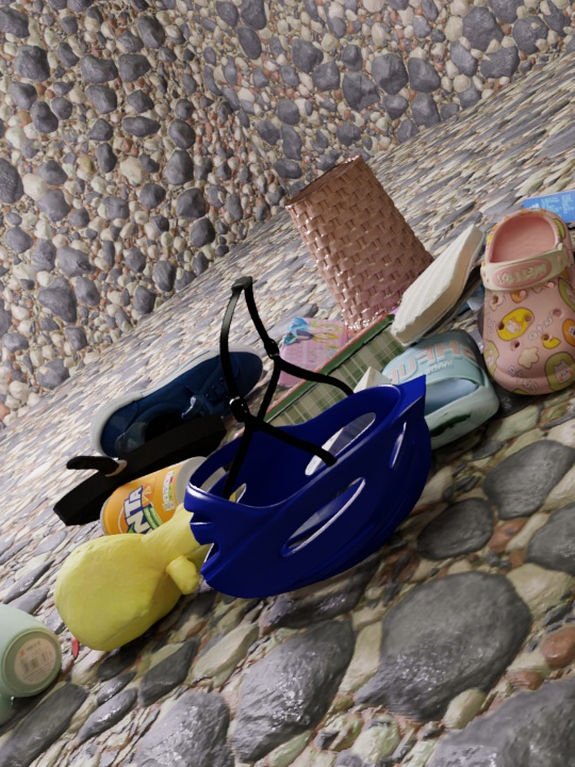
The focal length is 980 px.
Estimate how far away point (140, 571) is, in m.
0.84
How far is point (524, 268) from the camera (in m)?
1.03
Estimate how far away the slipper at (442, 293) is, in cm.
97.8
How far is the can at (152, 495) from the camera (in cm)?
102.4
